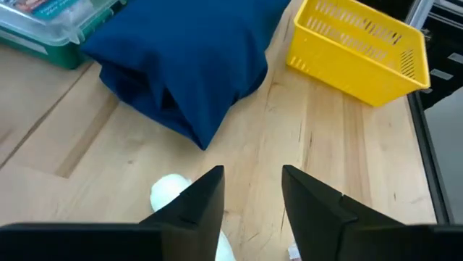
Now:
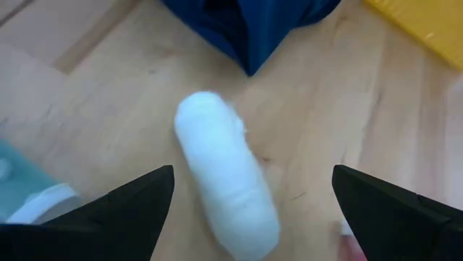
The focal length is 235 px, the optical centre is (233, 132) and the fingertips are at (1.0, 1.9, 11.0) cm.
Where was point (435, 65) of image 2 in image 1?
[352, 105]
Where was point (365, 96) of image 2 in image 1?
[298, 144]
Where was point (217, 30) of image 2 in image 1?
[175, 120]
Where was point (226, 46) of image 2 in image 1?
[183, 131]
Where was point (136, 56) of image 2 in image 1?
[117, 152]
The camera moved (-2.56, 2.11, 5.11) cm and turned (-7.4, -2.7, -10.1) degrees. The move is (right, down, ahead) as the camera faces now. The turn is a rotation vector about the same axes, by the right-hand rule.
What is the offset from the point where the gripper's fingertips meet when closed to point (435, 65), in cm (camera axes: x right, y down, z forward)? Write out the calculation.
Same point in image 1: (352, 105)
Lens distortion: small
With the camera's turn undone = (352, 105) rotated by (7.4, 2.7, 10.1) degrees = (374, 96)
Disparity in x = 374 - 435 = -61 px
Pixels from centre = 374 - 233 = 141 px
Depth = (focal length * move right - pixels from centre * move ahead) / disparity = (235 * (-2.56) - 141 * 5.11) / (-61) = (-601.6 - 720.51) / (-61) = -1322.11 / (-61) = 21.7 cm
Right of the camera: about 18.9 cm
Down from the camera: about -6.2 cm
Offset = (right, down, depth) - fingertips = (18.9, -6.2, 21.7) - (1.0, 1.9, 11.0) = (17.9, -8.1, 10.7) cm
Between the fingers? no
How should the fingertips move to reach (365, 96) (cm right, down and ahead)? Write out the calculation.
Same point in image 1: (298, 144)
Lens distortion: small
With the camera's turn undone = (298, 144) rotated by (7.4, 2.7, 10.1) degrees = (309, 126)
Disparity in x = 309 - 365 = -56 px
Pixels from centre = 309 - 233 = 76 px
Depth = (focal length * move right - pixels from centre * move ahead) / disparity = (235 * (-2.56) - 76 * 5.11) / (-56) = (-601.6 - 388.36) / (-56) = -989.96 / (-56) = 17.7 cm
Right of the camera = (x - centre x) * depth / focal length = (365 - 233) * 17.7 / 235 = 9.9 cm
Down from the camera = (y - centre y) * depth / focal length = (96 - 132) * 17.7 / 235 = -2.7 cm
Offset = (right, down, depth) - fingertips = (9.9, -2.7, 17.7) - (1.0, 1.9, 11.0) = (8.9, -4.6, 6.7) cm
Between the fingers? no
